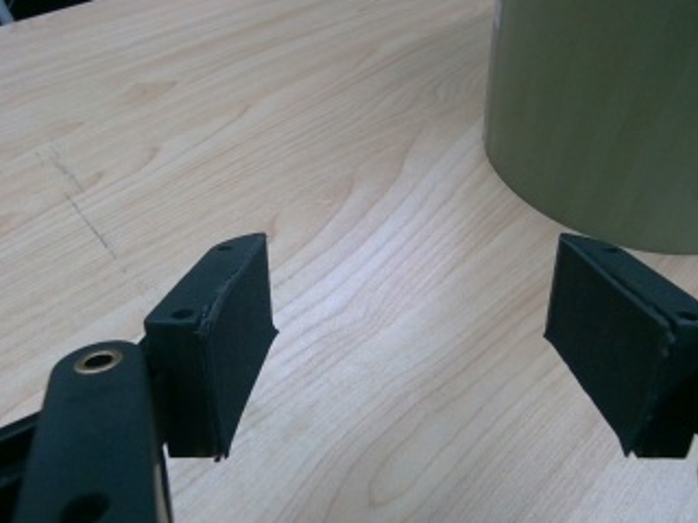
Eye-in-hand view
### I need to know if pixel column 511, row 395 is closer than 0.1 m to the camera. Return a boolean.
false

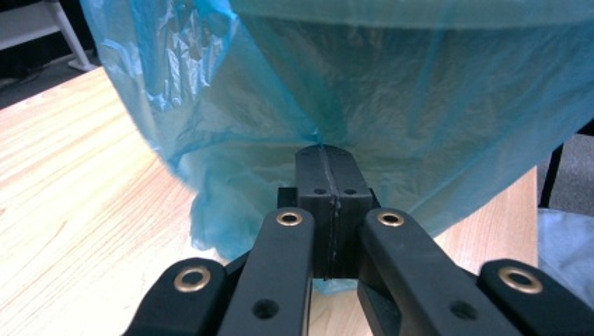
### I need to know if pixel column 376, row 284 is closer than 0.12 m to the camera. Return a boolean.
true

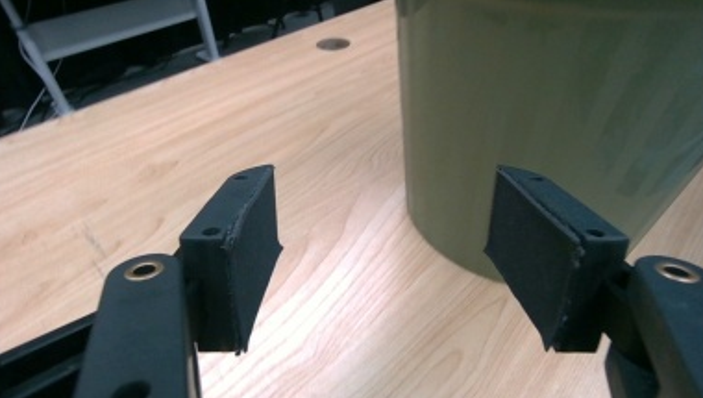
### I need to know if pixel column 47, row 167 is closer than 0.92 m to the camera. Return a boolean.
true

